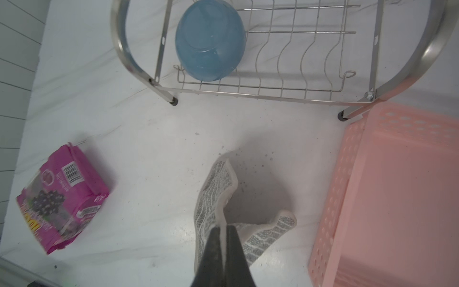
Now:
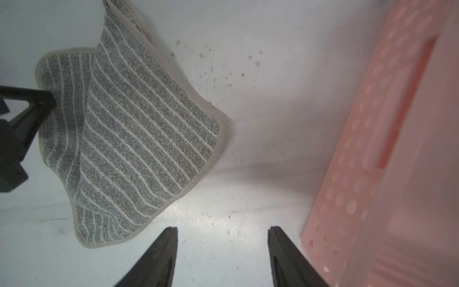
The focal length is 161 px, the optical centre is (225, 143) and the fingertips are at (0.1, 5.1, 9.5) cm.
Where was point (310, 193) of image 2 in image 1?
[311, 239]
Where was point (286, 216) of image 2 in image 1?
[297, 253]
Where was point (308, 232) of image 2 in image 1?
[311, 264]
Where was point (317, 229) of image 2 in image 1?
[315, 263]
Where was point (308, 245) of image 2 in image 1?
[311, 273]
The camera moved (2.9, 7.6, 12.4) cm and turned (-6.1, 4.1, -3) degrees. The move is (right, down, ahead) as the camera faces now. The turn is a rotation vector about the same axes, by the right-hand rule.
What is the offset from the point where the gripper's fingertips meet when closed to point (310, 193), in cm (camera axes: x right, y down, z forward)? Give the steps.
Match in image 1: (311, 239)
Lens distortion: small, but non-square pixels can throw off triangulation
Depth by eye ~ 16.2 cm
Right of the camera ~ 8.7 cm
Down from the camera ~ 4.7 cm
From the fingertips = (right, down, depth) - fingertips = (8.7, 4.7, 16.2) - (0.1, 5.1, 9.5) = (8.6, -0.4, 6.7) cm
Would the fingertips close on that exact spot? no
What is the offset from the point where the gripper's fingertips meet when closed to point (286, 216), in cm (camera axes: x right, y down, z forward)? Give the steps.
Match in image 1: (297, 253)
Lens distortion: small, but non-square pixels can throw off triangulation
Depth by eye ~ 16.5 cm
Right of the camera ~ 6.3 cm
Down from the camera ~ 6.9 cm
From the fingertips = (right, down, depth) - fingertips = (6.3, 6.9, 16.5) - (0.1, 5.1, 9.5) = (6.2, 1.8, 7.0) cm
Would the fingertips close on that exact spot? no
